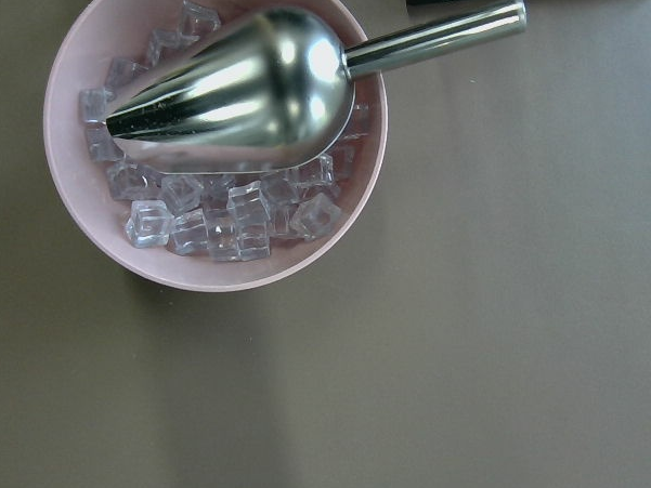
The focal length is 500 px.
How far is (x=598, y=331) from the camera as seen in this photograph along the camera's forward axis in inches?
14.98

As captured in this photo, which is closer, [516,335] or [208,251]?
[208,251]

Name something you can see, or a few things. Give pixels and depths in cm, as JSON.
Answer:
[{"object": "metal scoop", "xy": [235, 83], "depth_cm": 27.5}, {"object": "pink bowl", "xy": [73, 175], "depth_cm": 30.0}]

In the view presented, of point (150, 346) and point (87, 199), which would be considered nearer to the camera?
point (87, 199)

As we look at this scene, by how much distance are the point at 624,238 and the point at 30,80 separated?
47.1 centimetres

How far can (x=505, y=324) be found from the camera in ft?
1.251

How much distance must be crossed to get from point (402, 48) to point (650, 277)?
26.8 centimetres

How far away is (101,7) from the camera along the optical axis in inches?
11.44

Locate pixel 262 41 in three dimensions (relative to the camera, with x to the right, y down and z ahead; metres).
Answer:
(-0.034, -0.110, 0.271)

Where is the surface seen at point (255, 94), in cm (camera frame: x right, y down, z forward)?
(-3.9, -8.2, 27.5)

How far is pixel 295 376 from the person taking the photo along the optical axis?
38.2 centimetres

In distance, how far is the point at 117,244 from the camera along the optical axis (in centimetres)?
29.9

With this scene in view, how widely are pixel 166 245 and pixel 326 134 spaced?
0.426ft

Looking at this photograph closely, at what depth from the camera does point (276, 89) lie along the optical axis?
27.2cm

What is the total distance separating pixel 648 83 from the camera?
1.251 ft

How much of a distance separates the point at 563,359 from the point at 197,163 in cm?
30.2

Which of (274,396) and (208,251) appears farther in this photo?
(274,396)

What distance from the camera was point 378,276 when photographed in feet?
1.254
